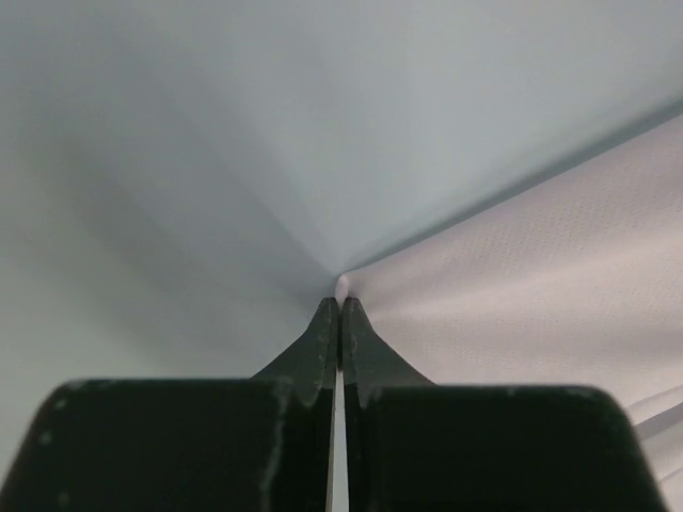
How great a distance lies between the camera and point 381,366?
0.085 metres

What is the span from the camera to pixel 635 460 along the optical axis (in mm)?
31

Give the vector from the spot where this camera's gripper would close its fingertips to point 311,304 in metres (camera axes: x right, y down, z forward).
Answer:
(-0.010, -0.002, -0.001)

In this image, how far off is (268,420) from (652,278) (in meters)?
0.147

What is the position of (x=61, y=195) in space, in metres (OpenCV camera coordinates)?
(-0.091, -0.020, 0.133)

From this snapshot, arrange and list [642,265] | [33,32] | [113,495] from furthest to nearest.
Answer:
[642,265] → [33,32] → [113,495]

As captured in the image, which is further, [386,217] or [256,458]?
[386,217]

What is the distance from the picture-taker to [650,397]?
0.160 metres

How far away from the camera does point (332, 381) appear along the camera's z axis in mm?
77

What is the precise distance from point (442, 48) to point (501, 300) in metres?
0.082

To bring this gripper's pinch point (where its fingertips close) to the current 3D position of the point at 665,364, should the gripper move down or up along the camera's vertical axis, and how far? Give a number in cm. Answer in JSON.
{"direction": "down", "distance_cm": 2.1}

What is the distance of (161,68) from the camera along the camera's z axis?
0.368 ft

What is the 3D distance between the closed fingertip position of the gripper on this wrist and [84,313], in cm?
9.7

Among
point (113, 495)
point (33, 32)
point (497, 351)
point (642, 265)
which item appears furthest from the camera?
point (497, 351)

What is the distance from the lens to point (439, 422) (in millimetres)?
32

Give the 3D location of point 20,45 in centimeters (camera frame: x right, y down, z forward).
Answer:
(-8.7, -5.8, 11.1)

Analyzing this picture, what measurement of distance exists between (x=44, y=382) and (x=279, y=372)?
0.496 ft

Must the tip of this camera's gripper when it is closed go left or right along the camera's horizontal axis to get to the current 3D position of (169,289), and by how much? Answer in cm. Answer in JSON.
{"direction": "left", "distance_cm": 6.1}

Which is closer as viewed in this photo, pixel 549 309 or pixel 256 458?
pixel 256 458

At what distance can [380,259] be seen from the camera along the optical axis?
5.41 inches

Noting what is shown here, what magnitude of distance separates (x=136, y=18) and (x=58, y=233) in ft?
0.249

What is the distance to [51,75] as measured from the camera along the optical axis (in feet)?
0.376

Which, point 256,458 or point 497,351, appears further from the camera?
point 497,351

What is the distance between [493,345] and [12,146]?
0.560 ft

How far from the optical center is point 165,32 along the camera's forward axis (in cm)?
10.8

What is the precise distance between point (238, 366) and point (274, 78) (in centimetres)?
10.8

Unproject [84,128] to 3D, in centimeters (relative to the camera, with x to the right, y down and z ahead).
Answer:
(-7.7, -3.9, 12.1)
